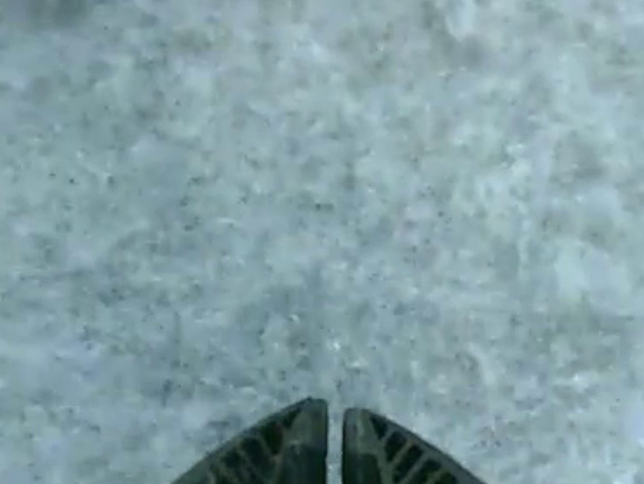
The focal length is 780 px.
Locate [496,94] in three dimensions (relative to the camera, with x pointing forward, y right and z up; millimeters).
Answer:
(142, 32, 27)

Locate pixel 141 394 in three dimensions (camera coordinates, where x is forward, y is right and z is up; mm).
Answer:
(144, -32, -28)

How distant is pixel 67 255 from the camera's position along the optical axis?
152 millimetres

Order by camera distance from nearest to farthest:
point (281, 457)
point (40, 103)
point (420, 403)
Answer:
1. point (281, 457)
2. point (420, 403)
3. point (40, 103)

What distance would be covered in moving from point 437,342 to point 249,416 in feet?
0.118

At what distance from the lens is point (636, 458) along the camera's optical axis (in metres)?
0.127

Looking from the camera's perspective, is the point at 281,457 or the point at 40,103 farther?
the point at 40,103

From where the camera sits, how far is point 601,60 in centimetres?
14.0

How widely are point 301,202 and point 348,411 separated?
0.040m

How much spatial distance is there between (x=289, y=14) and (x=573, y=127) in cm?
5.8

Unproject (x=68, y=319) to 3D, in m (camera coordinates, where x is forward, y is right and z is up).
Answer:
(0.150, -0.047, -0.014)

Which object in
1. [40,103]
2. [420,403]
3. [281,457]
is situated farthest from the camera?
[40,103]

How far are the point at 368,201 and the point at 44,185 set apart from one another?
0.205 feet

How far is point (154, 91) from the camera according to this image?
0.509 ft

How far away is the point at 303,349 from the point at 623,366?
56mm

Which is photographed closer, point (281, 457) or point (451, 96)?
point (281, 457)

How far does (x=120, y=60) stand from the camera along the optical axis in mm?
158

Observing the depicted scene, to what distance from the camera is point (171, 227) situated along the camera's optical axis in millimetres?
149

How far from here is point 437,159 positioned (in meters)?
0.142

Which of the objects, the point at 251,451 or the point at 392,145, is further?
the point at 392,145

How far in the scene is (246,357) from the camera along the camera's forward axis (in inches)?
5.60

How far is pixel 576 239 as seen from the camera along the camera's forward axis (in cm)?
13.5

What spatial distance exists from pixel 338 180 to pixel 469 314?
3.4 centimetres
